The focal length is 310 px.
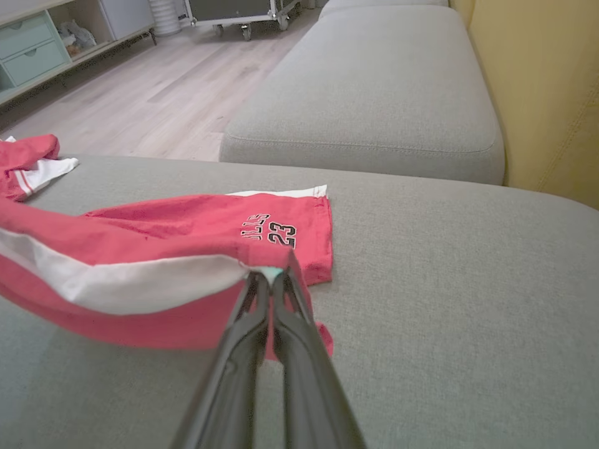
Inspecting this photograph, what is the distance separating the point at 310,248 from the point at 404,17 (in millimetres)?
1118

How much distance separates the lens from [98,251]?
0.140 meters

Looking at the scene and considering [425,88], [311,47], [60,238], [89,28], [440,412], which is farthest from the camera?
[89,28]

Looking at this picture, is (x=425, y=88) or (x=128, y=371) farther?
(x=425, y=88)

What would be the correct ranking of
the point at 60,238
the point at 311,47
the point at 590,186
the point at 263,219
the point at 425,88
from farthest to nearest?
the point at 311,47, the point at 425,88, the point at 590,186, the point at 263,219, the point at 60,238

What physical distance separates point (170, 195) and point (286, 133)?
0.291 metres

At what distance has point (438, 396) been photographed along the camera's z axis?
233 millimetres

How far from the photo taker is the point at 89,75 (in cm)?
229.2

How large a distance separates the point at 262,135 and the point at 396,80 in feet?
1.072

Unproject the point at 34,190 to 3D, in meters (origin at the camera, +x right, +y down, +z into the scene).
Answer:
(-0.429, -0.057, 0.455)

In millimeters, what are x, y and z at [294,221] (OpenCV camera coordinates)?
(-6, -3, 363)

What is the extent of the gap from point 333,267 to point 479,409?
0.543ft

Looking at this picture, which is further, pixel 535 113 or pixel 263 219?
pixel 535 113

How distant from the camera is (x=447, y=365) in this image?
250 millimetres

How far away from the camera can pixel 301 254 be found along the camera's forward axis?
32.2 cm

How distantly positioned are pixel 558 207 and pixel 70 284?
0.512 m

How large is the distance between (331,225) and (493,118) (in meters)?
0.464

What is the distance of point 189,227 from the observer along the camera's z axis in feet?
1.133

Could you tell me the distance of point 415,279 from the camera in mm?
311

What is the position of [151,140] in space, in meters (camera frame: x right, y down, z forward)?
(-0.704, -0.405, 1.434)

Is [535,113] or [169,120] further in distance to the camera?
[169,120]

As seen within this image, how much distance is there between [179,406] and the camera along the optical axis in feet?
0.759

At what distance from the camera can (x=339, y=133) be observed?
610 mm
